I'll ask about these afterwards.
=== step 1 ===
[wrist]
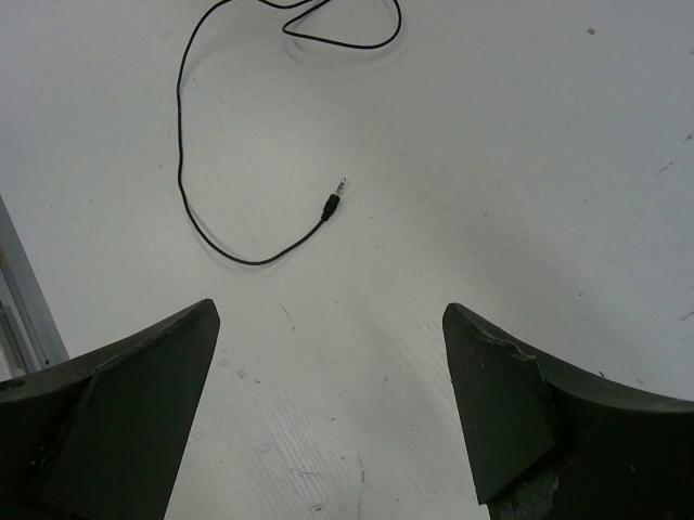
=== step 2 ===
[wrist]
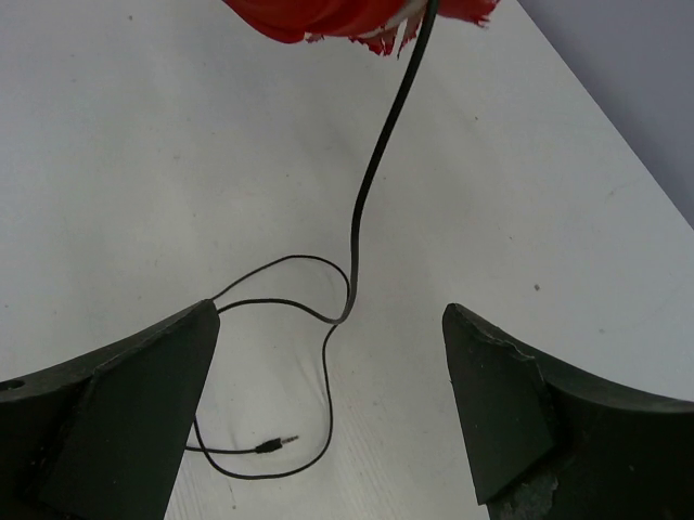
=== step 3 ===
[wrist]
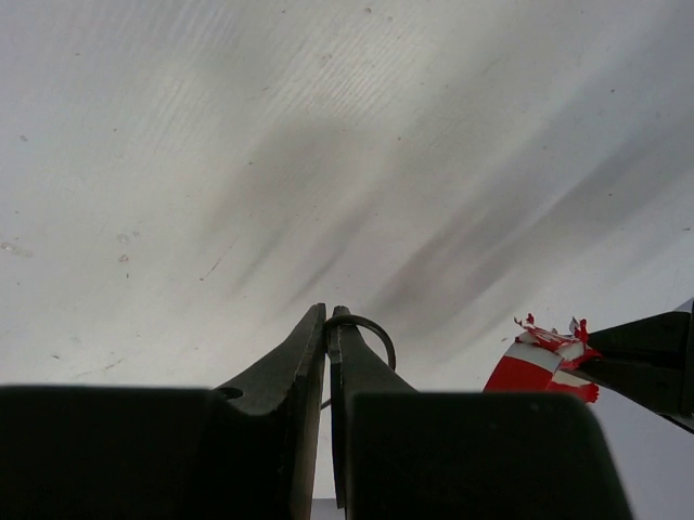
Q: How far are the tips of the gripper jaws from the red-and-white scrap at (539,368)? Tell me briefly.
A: 11.8cm from the fingertips.
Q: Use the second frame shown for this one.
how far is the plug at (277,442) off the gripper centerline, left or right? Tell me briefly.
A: Maybe 4.9cm to the left.
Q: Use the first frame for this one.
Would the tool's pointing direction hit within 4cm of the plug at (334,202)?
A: No
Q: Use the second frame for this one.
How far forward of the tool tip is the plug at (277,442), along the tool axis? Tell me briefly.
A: Looks like 2.0cm.
